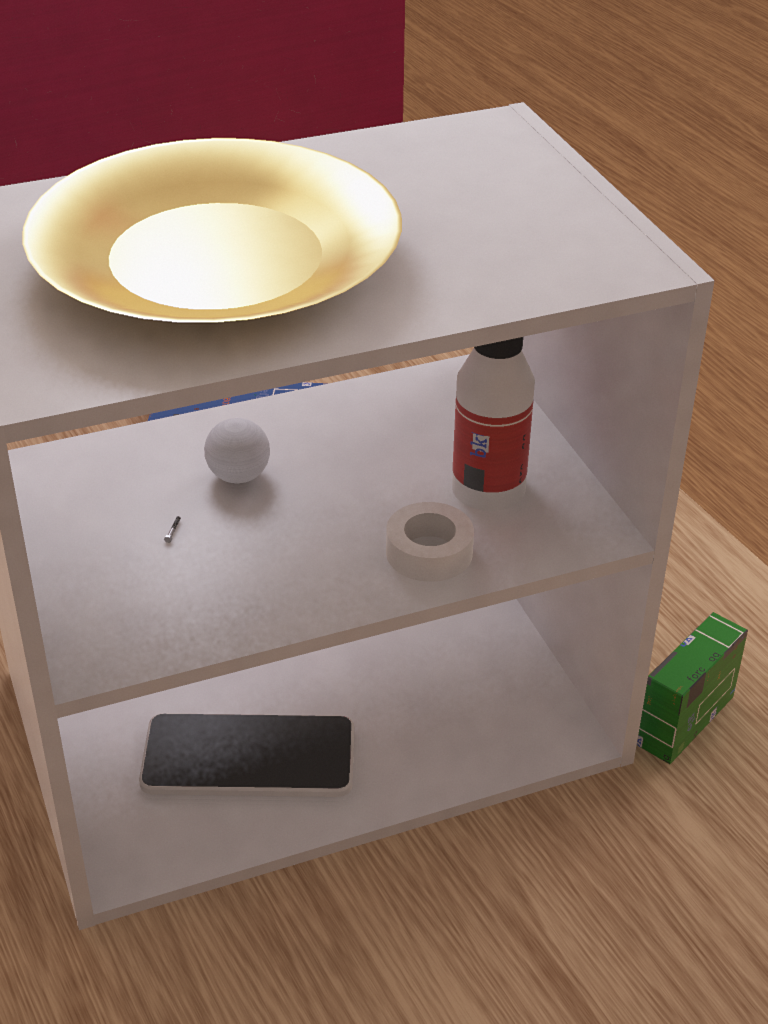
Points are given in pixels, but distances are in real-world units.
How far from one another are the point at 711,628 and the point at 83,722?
45.5 cm

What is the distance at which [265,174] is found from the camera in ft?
2.932

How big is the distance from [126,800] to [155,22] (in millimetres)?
748

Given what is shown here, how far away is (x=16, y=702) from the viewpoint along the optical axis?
3.667ft

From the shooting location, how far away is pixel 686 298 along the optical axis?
0.830m

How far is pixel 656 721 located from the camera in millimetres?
1062

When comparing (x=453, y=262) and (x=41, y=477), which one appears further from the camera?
(x=41, y=477)

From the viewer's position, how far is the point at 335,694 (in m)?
1.112

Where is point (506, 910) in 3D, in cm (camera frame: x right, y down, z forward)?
(7.9, 25.7, 97.9)

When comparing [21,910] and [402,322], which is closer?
[402,322]

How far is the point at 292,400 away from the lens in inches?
42.13

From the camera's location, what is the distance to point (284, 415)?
41.57 inches

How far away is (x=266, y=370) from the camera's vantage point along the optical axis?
758mm

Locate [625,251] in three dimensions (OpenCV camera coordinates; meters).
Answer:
(0.136, -0.147, 0.854)

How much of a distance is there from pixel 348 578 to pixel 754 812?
34.4cm

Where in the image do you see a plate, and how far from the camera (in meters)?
(212, 230), 0.860 meters

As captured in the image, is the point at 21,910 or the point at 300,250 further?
the point at 21,910

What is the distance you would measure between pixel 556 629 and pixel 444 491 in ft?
0.633

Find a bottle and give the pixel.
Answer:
(493,426)
